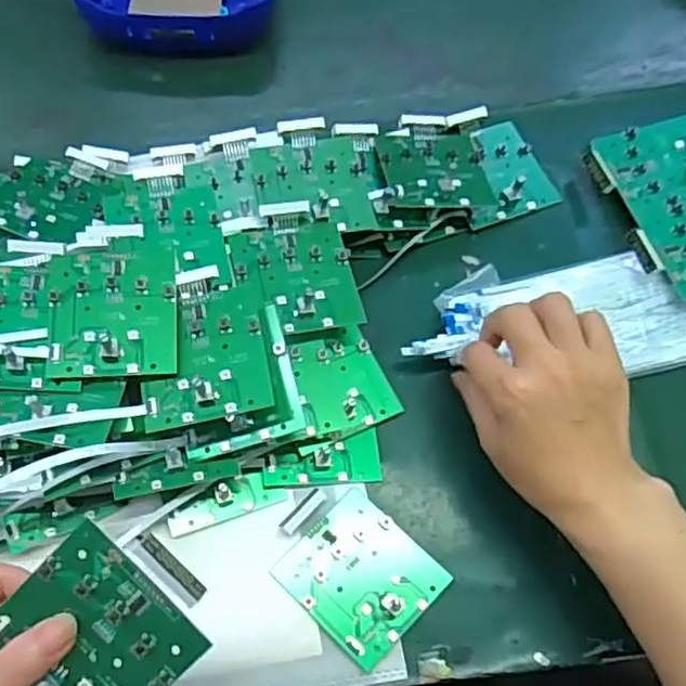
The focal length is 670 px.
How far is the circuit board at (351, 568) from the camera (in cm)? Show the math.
Edges: (312, 526), (412, 626)
Physical size ≈ 8.4 cm
Apparent size = sqrt((412 - 312)^2 + (626 - 526)^2) = 141 px
Distance = focal length * physical size / apparent size = 670 * 8.4 / 141 = 39.9 cm
